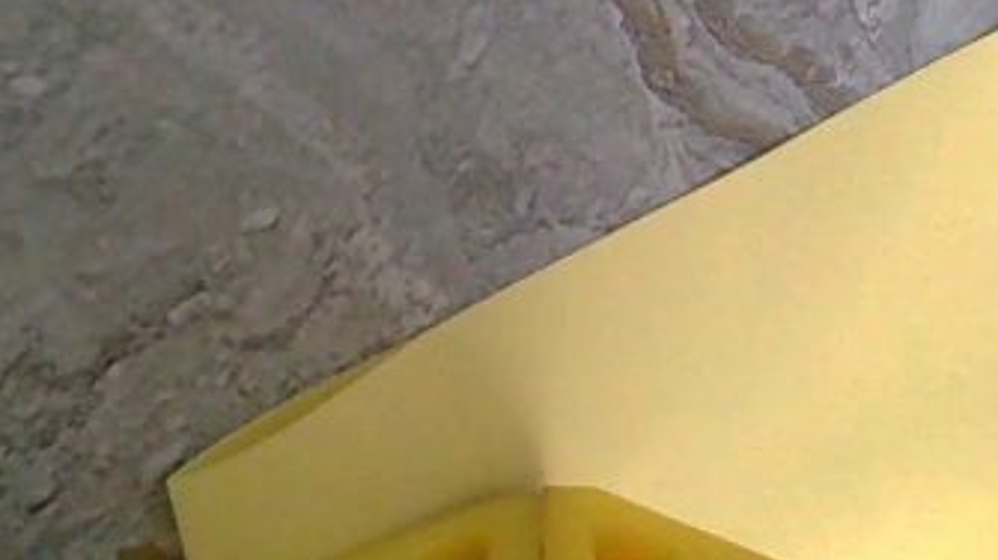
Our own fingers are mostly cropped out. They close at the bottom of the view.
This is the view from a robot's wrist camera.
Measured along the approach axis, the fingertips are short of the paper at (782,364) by 22 millimeters.
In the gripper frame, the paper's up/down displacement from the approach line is 2 millimeters up.
